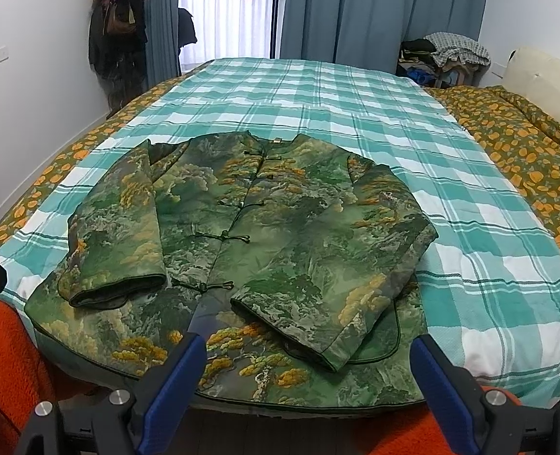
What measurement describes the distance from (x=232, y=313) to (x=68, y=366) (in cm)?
27.8

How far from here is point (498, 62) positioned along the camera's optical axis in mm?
1651

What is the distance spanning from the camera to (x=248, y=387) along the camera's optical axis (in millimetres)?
294

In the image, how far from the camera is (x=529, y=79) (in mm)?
1087

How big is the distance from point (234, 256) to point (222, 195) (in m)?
0.173

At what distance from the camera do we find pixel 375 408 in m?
0.266

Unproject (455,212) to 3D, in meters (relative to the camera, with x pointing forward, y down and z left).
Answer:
(0.594, -0.042, -0.392)

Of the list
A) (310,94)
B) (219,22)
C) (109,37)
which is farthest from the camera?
(219,22)

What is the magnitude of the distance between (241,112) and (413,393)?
36.88 inches

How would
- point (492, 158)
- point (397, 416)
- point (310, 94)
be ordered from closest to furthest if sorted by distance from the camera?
1. point (397, 416)
2. point (492, 158)
3. point (310, 94)

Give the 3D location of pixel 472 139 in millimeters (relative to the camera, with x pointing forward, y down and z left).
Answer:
(964, -366, -741)

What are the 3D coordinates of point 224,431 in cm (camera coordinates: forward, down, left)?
(68.0, 55.3, 16.7)

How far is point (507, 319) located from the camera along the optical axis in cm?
36.5

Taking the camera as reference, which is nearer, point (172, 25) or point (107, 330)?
point (107, 330)

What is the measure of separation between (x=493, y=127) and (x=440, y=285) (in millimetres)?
995

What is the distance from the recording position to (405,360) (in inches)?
11.88

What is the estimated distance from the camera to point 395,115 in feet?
3.440

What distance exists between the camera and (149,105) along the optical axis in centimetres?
105.4

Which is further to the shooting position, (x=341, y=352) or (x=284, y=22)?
(x=284, y=22)

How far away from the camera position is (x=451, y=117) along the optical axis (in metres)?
1.125

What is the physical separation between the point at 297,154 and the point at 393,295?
425 millimetres

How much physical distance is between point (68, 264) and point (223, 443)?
0.622 metres

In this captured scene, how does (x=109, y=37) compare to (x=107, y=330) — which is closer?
(x=107, y=330)
